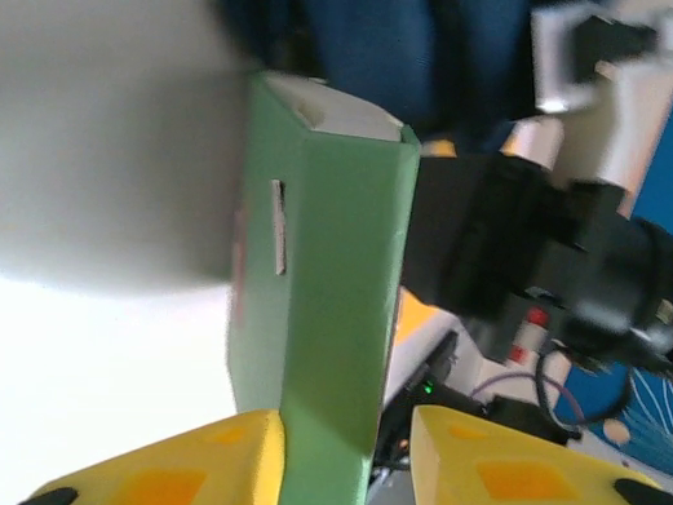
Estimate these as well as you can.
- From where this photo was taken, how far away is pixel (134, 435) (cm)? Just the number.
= 18.6
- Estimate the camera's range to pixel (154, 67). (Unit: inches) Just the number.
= 5.5
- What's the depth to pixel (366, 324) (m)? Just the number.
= 0.085
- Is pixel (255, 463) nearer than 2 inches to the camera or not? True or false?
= false
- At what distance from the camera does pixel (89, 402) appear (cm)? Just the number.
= 16.2
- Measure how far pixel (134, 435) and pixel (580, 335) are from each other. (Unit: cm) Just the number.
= 16.8
